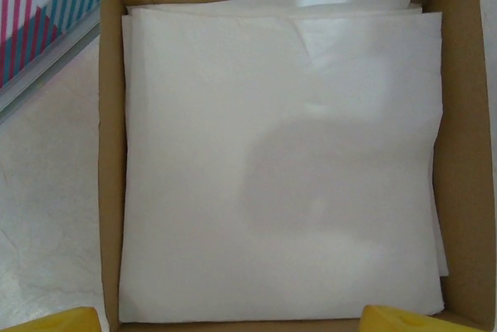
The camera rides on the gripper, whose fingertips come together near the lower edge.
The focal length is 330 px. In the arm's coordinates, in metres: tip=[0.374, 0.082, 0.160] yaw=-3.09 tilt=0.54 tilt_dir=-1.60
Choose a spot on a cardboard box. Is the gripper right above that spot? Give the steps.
Cardboard box: pixel (462, 153)
Going straight down, the gripper lands at: (220, 272)
Gap right in the picture ≈ 0.147 m
Gap up in the picture ≈ 0.071 m
Picture right, in the arm's axes = (cos(yaw), sin(yaw)) = (cos(-3.09), sin(-3.09)) = (-0.999, -0.052)
Picture up, in the arm's axes = (-sin(yaw), cos(yaw)) = (0.052, -0.999)
Move = gap right × picture right + gap up × picture up = 0.147 × (-0.999, -0.052) + 0.071 × (0.052, -0.999) = (-0.143, -0.079) m
Target = tip + move = (0.374, 0.082) + (-0.143, -0.079) = (0.231, 0.003) m
Distance to move = √((-0.143)² + (-0.079)²) = 0.163 m
Lined up (within 0.02 m)? 0.163 ≥ 0.02, so no
